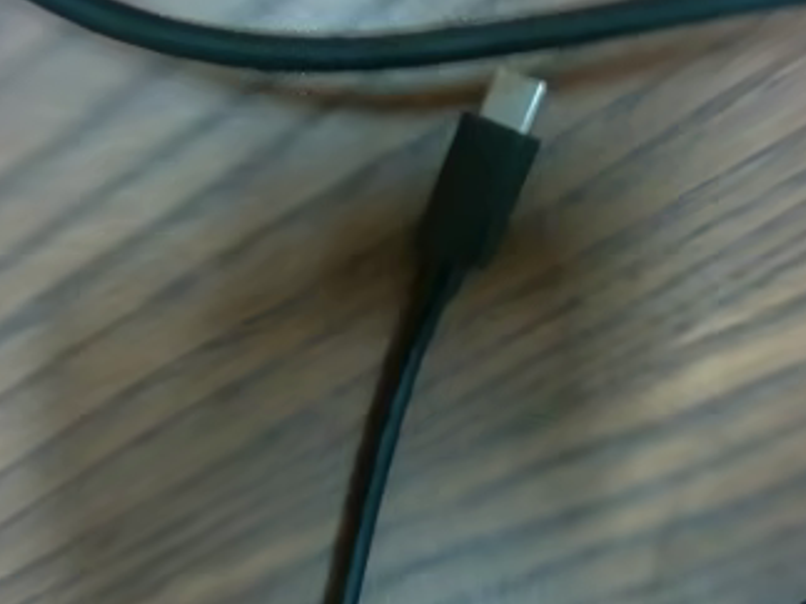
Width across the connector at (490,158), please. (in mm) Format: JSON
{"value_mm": 12}
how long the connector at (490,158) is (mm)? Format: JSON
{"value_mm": 30}
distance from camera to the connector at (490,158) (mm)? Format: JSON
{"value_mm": 119}
